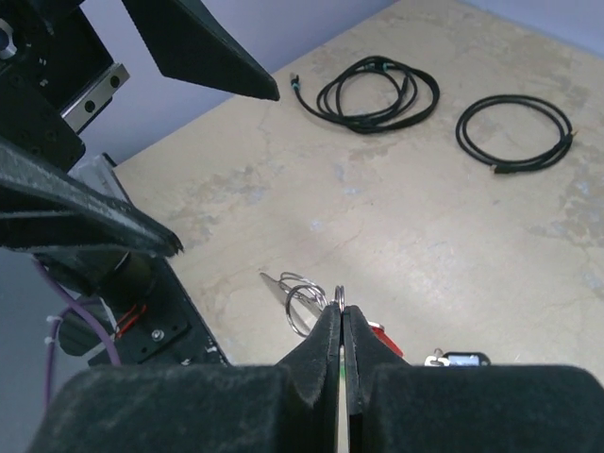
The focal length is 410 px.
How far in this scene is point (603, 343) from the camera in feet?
1.214

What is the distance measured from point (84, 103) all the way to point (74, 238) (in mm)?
75

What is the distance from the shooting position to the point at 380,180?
1.829 feet

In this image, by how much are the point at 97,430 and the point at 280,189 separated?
0.565 m

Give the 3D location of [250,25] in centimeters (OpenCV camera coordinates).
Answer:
(-8.6, -34.4, 71.6)

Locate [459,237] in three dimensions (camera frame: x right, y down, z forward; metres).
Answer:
(0.190, 0.013, 0.478)

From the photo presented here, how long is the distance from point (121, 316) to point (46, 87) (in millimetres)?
366

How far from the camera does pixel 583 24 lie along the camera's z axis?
62.1 centimetres

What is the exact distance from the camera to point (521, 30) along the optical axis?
680 mm

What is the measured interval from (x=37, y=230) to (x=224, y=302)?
0.338 metres

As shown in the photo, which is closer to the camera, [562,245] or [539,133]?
[562,245]

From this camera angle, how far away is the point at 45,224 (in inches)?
7.13

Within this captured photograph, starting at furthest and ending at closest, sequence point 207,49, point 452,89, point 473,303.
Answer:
point 452,89
point 473,303
point 207,49

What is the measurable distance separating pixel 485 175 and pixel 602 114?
7.91 inches

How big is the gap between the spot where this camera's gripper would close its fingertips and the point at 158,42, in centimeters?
16.2

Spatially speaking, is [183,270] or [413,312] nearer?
[413,312]

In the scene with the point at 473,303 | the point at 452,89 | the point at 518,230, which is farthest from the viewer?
the point at 452,89

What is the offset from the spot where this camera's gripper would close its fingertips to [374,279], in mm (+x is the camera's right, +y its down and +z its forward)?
(70, 34, 327)

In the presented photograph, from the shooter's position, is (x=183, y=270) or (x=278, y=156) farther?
(x=278, y=156)

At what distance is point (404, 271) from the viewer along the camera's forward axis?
471mm

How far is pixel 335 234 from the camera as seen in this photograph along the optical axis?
52.5 centimetres

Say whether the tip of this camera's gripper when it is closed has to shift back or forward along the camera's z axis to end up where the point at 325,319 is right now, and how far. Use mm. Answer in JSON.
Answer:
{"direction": "back", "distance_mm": 21}

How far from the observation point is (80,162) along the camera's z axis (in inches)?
28.01

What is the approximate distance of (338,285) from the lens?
0.480m

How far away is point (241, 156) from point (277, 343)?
31.4 centimetres

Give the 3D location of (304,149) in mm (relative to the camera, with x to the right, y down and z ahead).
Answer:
(5, -116, 628)

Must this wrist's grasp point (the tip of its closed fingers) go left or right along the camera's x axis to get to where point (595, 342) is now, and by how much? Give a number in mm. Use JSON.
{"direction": "right", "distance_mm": 276}
